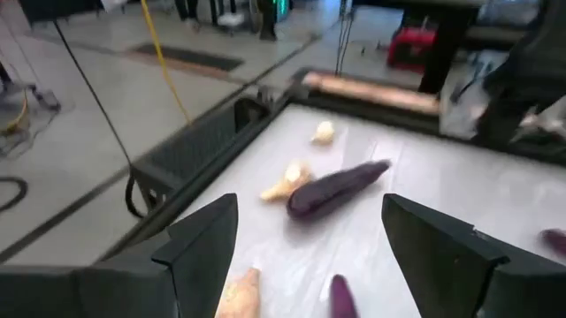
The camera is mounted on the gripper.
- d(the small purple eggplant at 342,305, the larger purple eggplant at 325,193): 4.7 inches
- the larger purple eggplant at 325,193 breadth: 1.4 inches
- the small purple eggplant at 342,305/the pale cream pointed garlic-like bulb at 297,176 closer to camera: the small purple eggplant
